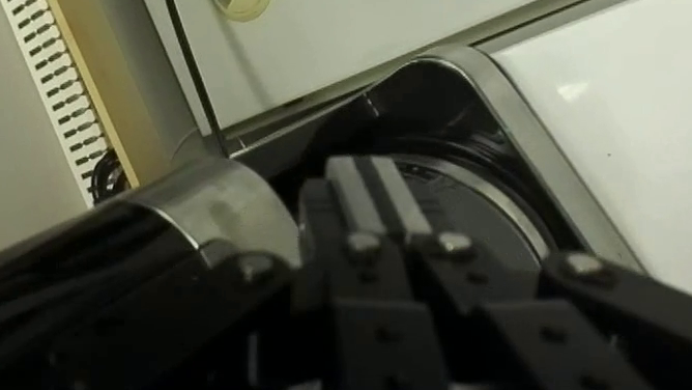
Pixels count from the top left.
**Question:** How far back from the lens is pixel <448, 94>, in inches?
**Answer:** about 15.8 inches

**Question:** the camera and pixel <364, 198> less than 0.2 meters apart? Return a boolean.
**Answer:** true

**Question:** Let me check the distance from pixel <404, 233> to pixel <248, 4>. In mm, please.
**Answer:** about 584 millimeters

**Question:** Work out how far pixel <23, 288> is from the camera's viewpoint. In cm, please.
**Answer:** about 18.3 centimeters

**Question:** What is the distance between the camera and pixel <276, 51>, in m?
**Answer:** about 0.689 meters

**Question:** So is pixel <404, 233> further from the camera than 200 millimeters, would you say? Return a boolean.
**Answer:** false

